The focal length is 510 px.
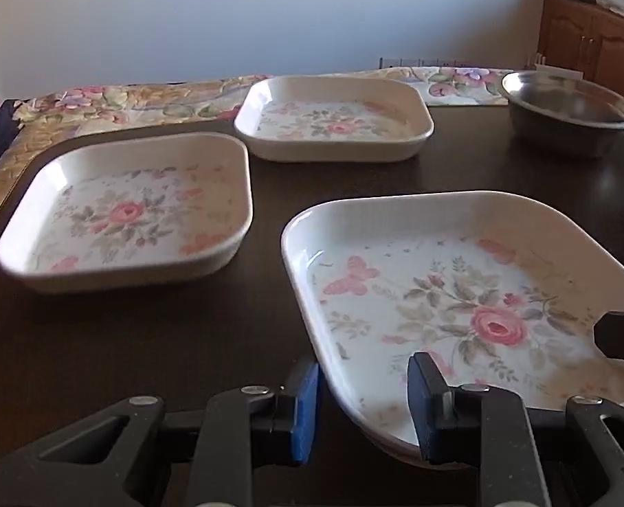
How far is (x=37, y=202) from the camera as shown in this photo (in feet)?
0.985

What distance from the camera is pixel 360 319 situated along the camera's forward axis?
20.4 cm

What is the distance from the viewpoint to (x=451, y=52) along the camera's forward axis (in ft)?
6.693

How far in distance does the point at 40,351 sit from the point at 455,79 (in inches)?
52.23

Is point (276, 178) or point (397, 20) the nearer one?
point (276, 178)

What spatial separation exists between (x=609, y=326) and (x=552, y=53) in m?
2.196

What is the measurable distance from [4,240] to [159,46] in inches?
72.74

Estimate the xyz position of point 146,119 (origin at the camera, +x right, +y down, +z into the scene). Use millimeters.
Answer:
(-394, -311, 1145)

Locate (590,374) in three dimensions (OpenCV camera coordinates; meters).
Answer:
(0.107, 0.047, 0.176)

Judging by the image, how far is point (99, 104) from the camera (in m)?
1.185

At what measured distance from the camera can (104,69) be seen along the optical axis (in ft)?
6.125

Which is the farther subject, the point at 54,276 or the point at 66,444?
the point at 54,276

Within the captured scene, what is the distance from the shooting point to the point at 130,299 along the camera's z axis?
254 mm

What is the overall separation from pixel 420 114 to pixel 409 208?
0.189 metres

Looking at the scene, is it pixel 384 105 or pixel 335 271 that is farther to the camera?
pixel 384 105

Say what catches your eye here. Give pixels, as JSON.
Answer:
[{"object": "back bowl", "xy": [565, 112]}]

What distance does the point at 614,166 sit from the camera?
367mm

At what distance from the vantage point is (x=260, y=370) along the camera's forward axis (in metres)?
0.217
